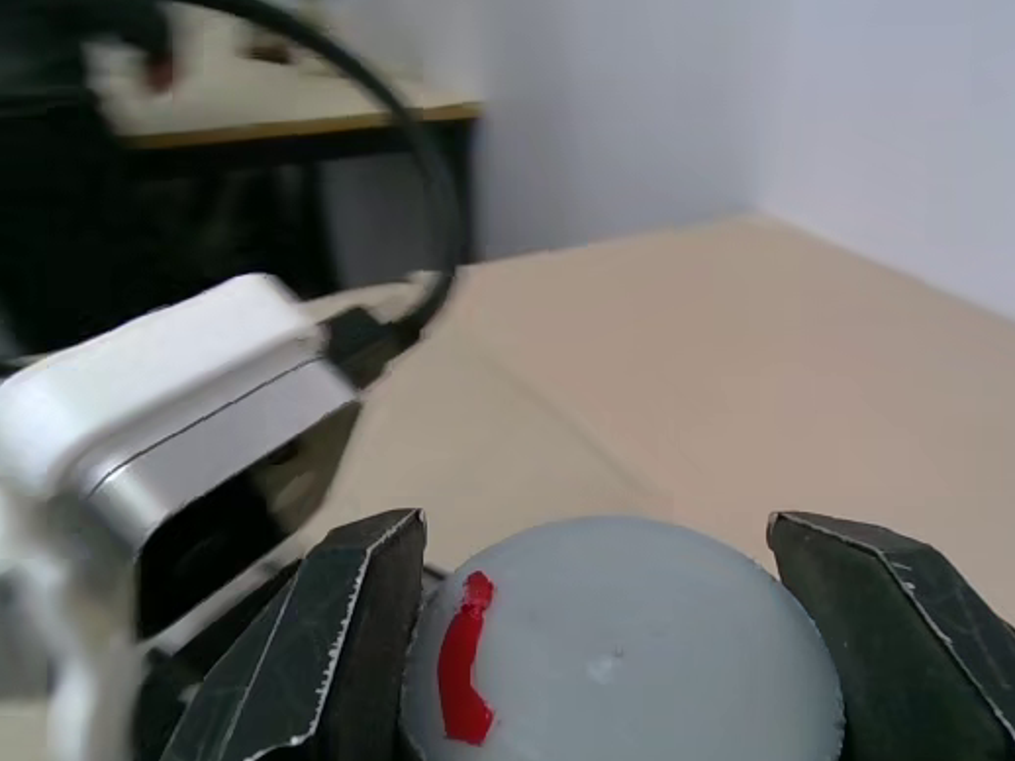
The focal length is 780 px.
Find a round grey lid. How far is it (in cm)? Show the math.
Position in the image: (620, 705)
Opposite edges: (404, 697), (839, 697)
Apparent size = 839 - 404 = 435 px
Actual size ≈ 4.4 cm
Distance = focal length * actual size / apparent size = 780 * 4.4 / 435 = 7.9 cm
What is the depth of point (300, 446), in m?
0.123
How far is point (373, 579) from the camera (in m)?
0.077
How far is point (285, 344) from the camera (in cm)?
12.2
